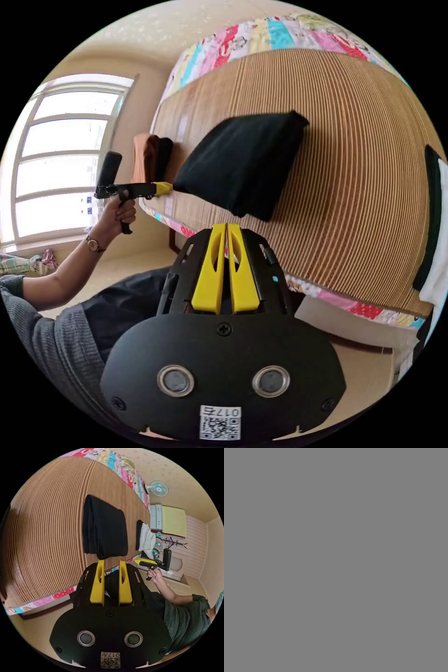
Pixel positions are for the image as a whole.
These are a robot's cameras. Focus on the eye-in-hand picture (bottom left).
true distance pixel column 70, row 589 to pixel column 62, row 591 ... 4 centimetres
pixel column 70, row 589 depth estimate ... 27 centimetres
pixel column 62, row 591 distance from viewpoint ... 23 centimetres
